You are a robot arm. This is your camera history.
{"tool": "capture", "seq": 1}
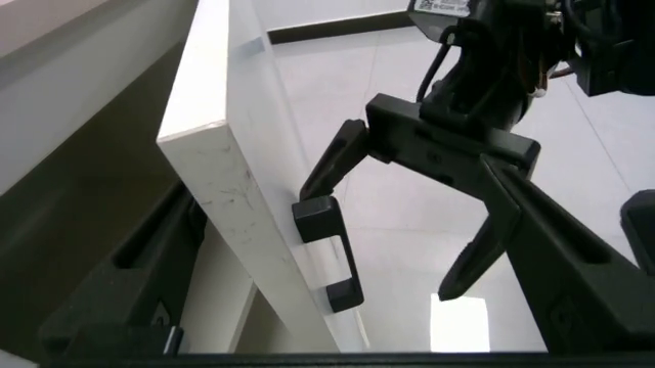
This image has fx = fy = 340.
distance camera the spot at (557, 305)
approx. 3.5 inches
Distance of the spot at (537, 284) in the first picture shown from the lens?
approx. 3.8 inches
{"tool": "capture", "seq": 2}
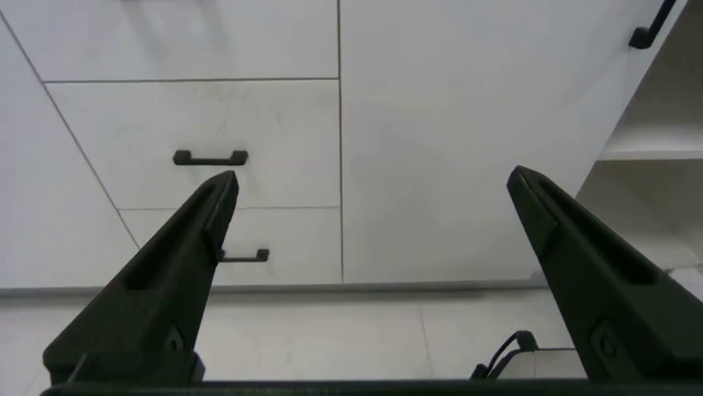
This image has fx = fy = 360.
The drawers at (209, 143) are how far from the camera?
approx. 20.0 inches
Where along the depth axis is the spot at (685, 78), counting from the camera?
approx. 30.5 inches
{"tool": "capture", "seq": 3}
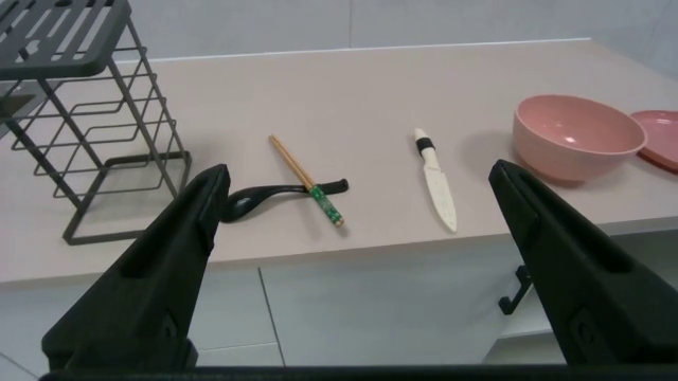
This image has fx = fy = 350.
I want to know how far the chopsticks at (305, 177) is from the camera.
approx. 17.5 inches
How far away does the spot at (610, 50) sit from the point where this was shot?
approx. 33.2 inches
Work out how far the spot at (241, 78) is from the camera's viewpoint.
approx. 28.3 inches
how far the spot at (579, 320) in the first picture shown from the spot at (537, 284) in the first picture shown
approx. 0.6 inches
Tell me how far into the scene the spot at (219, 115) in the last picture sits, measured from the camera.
approx. 23.8 inches
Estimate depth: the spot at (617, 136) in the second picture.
approx. 23.2 inches
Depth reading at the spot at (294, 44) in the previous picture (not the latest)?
approx. 16.7 inches
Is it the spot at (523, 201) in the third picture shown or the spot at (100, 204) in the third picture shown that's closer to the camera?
the spot at (523, 201) in the third picture shown
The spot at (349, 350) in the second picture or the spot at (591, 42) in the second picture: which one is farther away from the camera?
the spot at (349, 350) in the second picture
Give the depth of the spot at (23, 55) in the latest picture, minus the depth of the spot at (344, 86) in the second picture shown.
-6.2 inches
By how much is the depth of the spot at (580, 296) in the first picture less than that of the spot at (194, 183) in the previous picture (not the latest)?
18.5 inches
